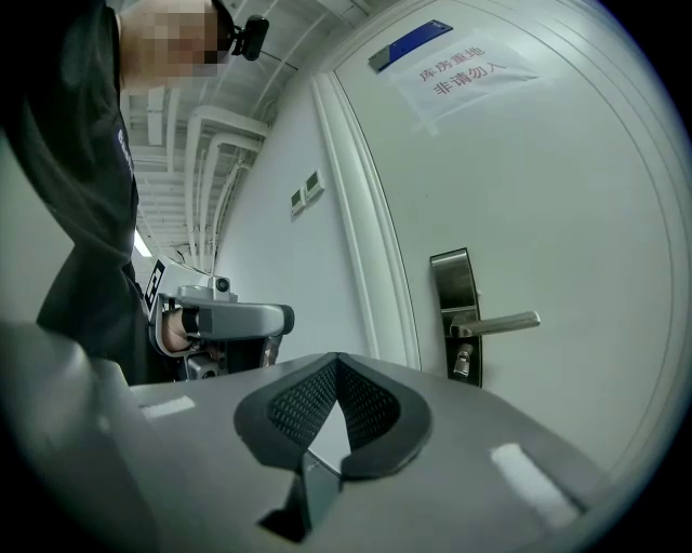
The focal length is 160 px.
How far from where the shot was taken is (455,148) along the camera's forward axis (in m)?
0.236

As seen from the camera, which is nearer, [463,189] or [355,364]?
[355,364]

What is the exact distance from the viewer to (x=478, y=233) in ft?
0.780

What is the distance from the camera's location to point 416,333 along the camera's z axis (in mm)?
331

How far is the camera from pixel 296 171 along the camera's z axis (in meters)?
0.599

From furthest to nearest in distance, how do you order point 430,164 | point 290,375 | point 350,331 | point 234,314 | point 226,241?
point 226,241 → point 350,331 → point 430,164 → point 234,314 → point 290,375

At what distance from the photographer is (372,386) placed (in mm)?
70

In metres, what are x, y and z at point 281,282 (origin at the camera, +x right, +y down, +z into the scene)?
(-0.300, 0.039, 0.725)

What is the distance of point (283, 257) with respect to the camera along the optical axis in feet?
2.276

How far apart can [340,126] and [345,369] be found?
598 mm

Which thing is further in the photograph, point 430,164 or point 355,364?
point 430,164

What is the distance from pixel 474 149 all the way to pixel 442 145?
64mm

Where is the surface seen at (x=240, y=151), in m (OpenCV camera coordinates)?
(-0.778, -0.900, 0.908)

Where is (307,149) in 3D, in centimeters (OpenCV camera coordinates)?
(-15.3, -49.1, 54.4)

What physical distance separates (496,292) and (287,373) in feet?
1.074

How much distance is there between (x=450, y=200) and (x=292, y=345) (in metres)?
0.780

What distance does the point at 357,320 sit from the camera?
43.5cm

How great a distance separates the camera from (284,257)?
0.690 meters

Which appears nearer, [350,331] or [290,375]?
[290,375]

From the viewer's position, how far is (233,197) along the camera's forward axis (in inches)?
57.65

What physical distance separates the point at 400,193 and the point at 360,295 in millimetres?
251

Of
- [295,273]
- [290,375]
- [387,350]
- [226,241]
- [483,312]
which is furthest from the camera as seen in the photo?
[226,241]

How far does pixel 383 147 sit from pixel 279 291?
0.699 meters
